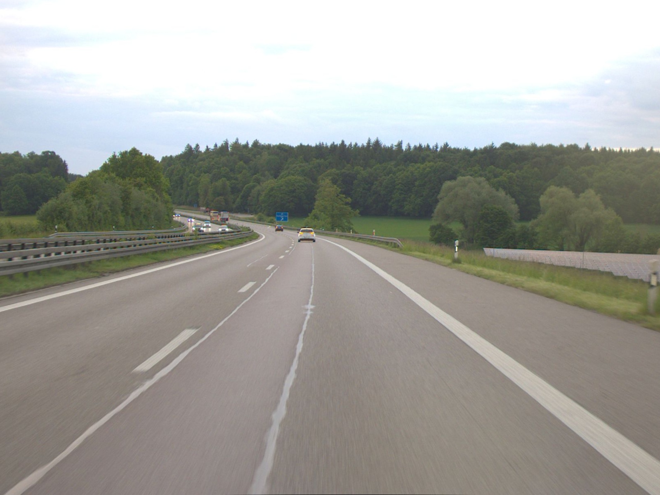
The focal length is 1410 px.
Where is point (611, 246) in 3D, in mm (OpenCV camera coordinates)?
(5150, -18, 25822)

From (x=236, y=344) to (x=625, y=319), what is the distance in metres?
8.00

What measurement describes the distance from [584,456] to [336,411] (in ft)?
9.00

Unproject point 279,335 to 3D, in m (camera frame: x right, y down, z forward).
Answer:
(-0.71, 1.21, 19.62)

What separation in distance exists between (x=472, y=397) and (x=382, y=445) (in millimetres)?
2770

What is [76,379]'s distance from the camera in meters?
13.9

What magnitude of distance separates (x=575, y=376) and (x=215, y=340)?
6026mm

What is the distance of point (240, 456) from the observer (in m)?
9.35

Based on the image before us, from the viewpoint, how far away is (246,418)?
11.1m

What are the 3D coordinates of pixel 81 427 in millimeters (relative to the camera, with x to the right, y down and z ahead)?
(-1854, 1335, 10546)

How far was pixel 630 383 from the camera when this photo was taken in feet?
45.1

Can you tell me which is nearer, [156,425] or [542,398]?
[156,425]

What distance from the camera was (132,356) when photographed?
16292 mm

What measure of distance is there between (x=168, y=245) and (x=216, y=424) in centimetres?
5432

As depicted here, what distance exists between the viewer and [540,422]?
1103 centimetres

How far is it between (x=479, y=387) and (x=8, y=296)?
17.6 m

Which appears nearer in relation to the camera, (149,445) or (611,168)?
(149,445)

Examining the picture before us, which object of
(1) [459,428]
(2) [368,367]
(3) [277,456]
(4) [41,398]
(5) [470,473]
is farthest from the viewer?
(2) [368,367]

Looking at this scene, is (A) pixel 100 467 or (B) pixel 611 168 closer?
(A) pixel 100 467

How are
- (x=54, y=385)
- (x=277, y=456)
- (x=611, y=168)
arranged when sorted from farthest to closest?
(x=611, y=168) → (x=54, y=385) → (x=277, y=456)

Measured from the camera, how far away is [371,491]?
26.6 ft

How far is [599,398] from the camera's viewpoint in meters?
12.5

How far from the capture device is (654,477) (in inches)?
341
